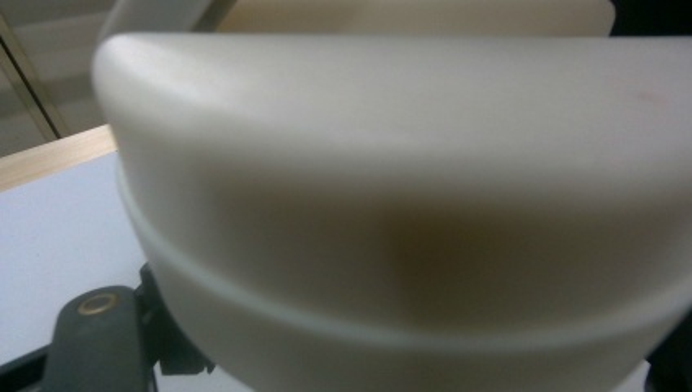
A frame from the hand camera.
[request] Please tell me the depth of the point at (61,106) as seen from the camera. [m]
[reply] Roughly 1.119 m.
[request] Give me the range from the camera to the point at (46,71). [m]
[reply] The point at (46,71) sits about 1.058 m away.
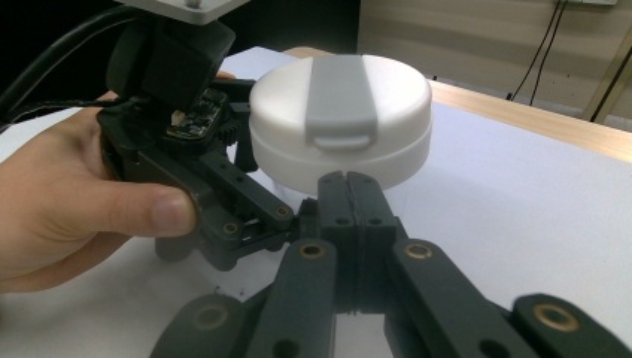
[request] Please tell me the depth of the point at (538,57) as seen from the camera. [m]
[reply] Roughly 1.180 m.
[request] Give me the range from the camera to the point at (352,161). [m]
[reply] The point at (352,161) sits about 0.099 m away.
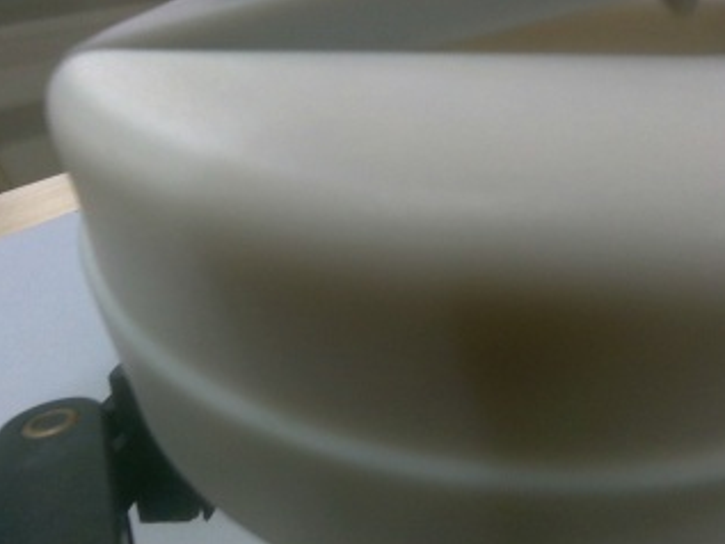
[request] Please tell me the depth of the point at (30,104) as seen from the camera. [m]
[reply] Roughly 1.192 m.
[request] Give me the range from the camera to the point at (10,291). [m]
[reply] The point at (10,291) sits about 0.207 m away.
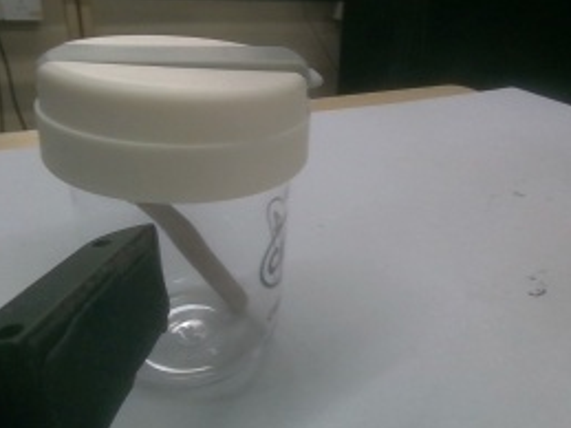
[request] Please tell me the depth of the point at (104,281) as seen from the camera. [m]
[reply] Roughly 0.075 m.
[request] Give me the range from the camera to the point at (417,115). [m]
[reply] The point at (417,115) sits about 0.501 m away.
